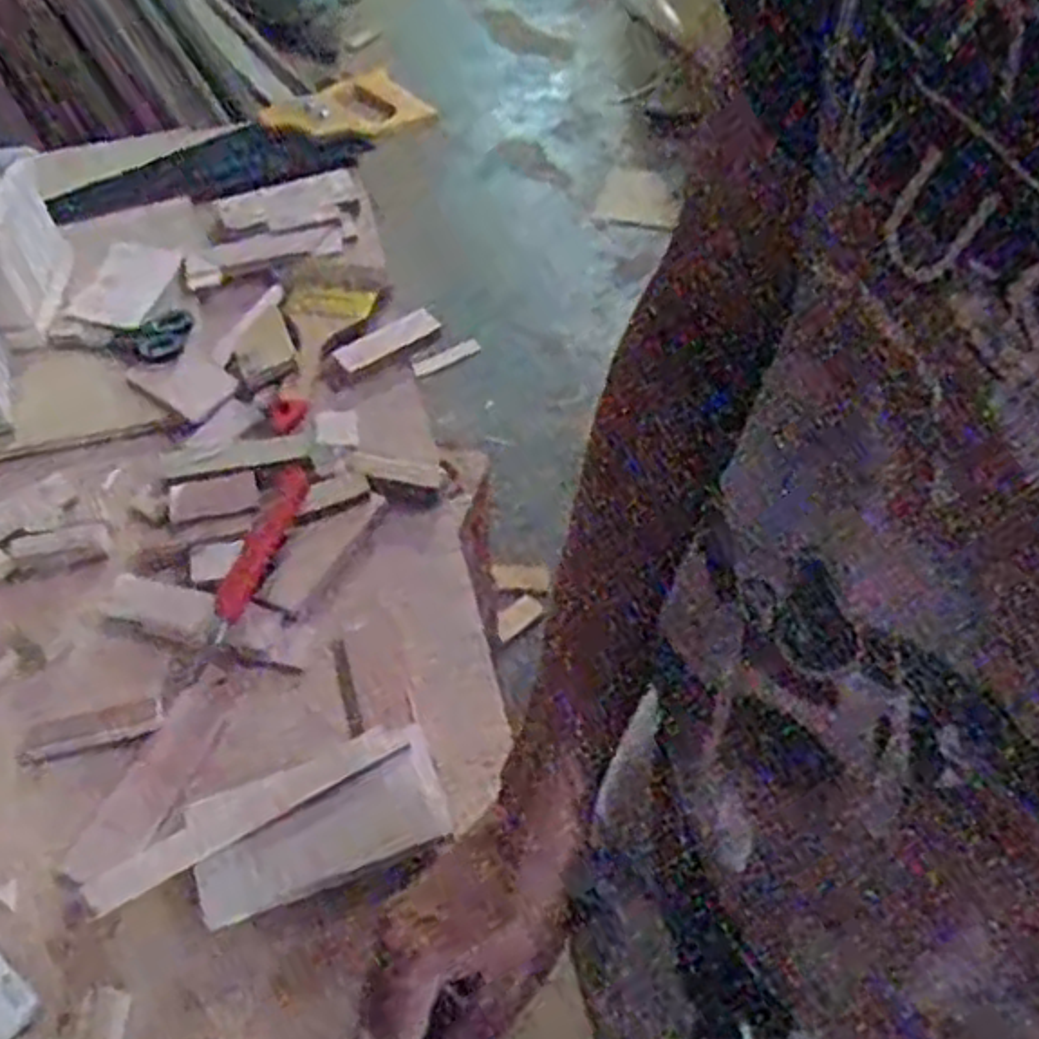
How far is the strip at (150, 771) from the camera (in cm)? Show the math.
Opposite edges: (233, 669), (76, 891)
Actual span: about 15.5 cm
Apparent span = sqrt((233 - 76)^2 + (891 - 669)^2) = 272 px
Focal length: about 1020 px
Distance from the camera = focal length * actual span / apparent span = 1020 * 15.5 / 272 = 58.1 cm
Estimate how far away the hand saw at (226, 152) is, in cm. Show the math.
Opposite edges: (62, 224), (412, 93)
Actual span: about 33.5 cm
Apparent span = sqrt((412 - 62)^2 + (224 - 93)^2) = 374 px
Distance from the camera = focal length * actual span / apparent span = 1020 * 33.5 / 374 = 91.4 cm
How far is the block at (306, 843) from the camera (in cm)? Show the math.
Opposite edges: (205, 925), (439, 778)
Actual span: about 15.0 cm
Apparent span = sqrt((439 - 205)^2 + (925 - 778)^2) = 276 px
Distance from the camera = focal length * actual span / apparent span = 1020 * 15.0 / 276 = 55.4 cm
